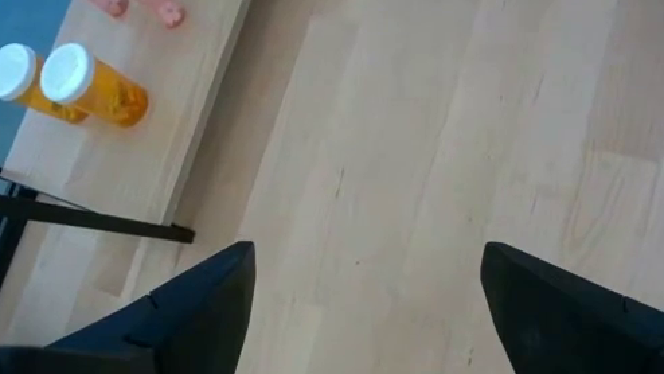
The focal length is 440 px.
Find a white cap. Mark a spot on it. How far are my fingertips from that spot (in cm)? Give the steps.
Where the fingertips would meet: at (368, 269), depth: about 11.0 cm
White cap: at (69, 66), depth: about 31.1 cm
Forward = object depth - fingertip depth = 31.1 - 11.0 = 20.1 cm
Right of the fingertips: about -19.7 cm
Down from the fingertips: about -11.0 cm
Straight-line distance = sqrt(forward^2 + right^2 + down^2) = sqrt(20.1^2 + (-19.7)^2 + (-11.0)^2) = 30.2 cm
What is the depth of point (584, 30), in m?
0.313
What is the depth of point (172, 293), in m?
0.077
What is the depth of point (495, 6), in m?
0.338
